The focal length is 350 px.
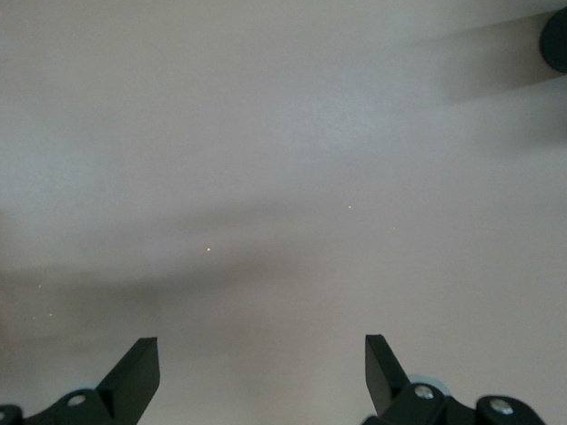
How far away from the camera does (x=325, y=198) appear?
577 mm

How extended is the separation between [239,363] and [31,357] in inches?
15.20

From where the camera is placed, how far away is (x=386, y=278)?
592 mm

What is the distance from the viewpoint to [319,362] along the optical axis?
0.62m

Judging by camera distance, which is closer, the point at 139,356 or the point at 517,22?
the point at 139,356

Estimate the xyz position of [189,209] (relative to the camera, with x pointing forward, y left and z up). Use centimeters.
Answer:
(58.9, 15.7, 0.4)

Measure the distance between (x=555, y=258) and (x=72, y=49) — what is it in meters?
0.85

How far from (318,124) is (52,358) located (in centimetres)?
63.5

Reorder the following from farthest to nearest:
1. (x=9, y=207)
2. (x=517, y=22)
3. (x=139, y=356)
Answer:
(x=9, y=207), (x=517, y=22), (x=139, y=356)

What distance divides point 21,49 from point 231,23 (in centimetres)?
34.0

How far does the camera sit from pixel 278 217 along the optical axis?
23.02 inches

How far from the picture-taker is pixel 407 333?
0.61 metres

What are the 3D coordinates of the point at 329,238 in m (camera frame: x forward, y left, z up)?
(0.587, -0.077, -0.044)

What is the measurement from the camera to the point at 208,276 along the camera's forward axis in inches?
23.83

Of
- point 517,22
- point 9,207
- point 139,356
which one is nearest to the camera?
point 139,356

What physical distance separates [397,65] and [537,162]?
0.892 feet

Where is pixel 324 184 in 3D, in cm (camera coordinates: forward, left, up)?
(57.3, -6.6, 4.6)

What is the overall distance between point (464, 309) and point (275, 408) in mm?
379

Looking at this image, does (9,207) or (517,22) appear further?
(9,207)

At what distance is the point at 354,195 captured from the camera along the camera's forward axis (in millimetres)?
574

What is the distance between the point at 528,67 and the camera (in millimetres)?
532

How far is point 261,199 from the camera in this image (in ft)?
1.91

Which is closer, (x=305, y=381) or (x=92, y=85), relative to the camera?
(x=92, y=85)
